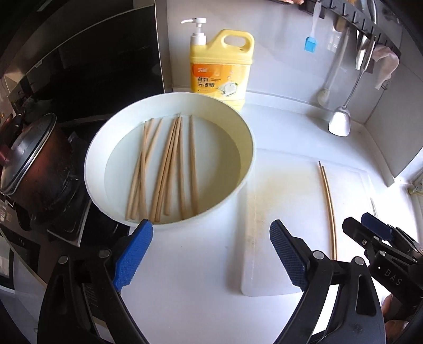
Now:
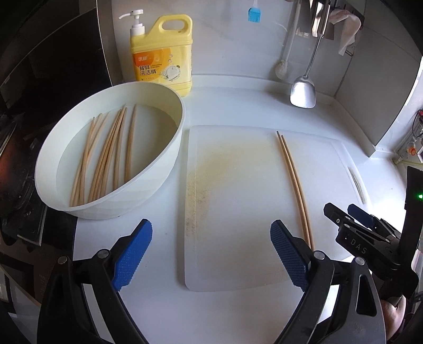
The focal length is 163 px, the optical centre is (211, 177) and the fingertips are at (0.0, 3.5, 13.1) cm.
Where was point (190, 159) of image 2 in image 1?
[250, 181]
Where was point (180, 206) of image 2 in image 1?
[240, 224]
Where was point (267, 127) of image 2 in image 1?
[310, 156]
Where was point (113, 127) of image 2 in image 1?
[171, 136]
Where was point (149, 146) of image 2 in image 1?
[212, 164]
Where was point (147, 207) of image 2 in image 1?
[210, 221]
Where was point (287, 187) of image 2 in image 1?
[324, 215]
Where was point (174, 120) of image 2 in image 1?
[233, 140]
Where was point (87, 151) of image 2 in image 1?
[144, 157]
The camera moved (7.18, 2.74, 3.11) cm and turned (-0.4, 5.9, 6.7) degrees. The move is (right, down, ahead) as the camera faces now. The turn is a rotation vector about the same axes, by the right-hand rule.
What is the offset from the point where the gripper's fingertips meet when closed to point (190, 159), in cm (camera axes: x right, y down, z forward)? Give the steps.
Match in image 1: (250, 181)
Lens distortion: small
Without the rotation = (250, 181) rotated by (0.4, -5.9, -6.7) degrees = (233, 176)
Disparity in x = 233 − 190 = 43 px
Pixels from centre = 233 − 211 = 22 px
Depth = (focal length × move right − pixels from centre × move ahead) ÷ disparity = (163 × 7.18 − 22 × 3.11) ÷ 43 = (1170.34 − 68.42) ÷ 43 = 1101.92 ÷ 43 = 25.6 cm
Right of the camera = (x − centre x) × depth ÷ focal length = (190 − 211) × 25.6 ÷ 163 = -3.3 cm
Down from the camera = (y − centre y) × depth ÷ focal length = (159 − 177) × 25.6 ÷ 163 = -2.8 cm
From the fingertips = (right, down, depth) − fingertips = (-3.3, -2.8, 25.6) − (0.0, 3.5, 13.1) = (-3.3, -6.3, 12.5) cm
Between the fingers? no
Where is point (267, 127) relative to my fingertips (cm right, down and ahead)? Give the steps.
Match in image 1: (310, 156)
Lens distortion: too large to triangulate
Estimated depth ≈ 32.5 cm
Right of the camera ≈ 12.1 cm
Down from the camera ≈ -10.7 cm
From the fingertips = (right, down, depth) − fingertips = (12.1, -10.7, 32.5) − (0.0, 3.5, 13.1) = (12.1, -14.2, 19.4) cm
Between the fingers? no
